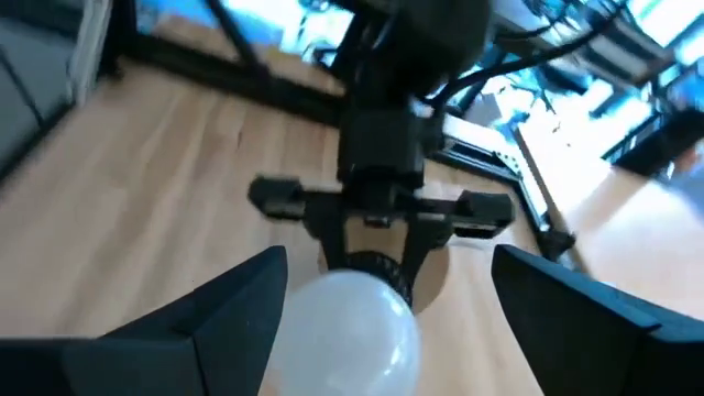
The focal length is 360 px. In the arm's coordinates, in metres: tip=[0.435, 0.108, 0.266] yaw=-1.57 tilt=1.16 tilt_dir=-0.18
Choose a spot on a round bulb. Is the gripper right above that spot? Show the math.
Round bulb: at (345, 352)
Going straight down, the gripper lands at: (352, 306)
Offset right in the image: about 0.000 m
Offset up in the image: about -0.015 m
Image right, in the arm's axes = (cos(yaw), sin(yaw)) = (cos(-1.57), sin(-1.57)) = (0.001, -1.000)
Image up, in the arm's axes = (-sin(yaw), cos(yaw)) = (1.000, 0.001)
Move = offset right * image right + offset up * image up = 0.000 * (0.001, -1.000) + (-0.015) * (1.000, 0.001) = (-0.015, 0.000) m
Goal = tip + move = (0.435, 0.108) + (-0.015, 0.000) = (0.420, 0.108) m
Distance to move = sqrt((-0.015)^2 + 0.000^2) = 0.015 m
Lined up (within 0.02 m)? 0.015 < 0.02, so yes
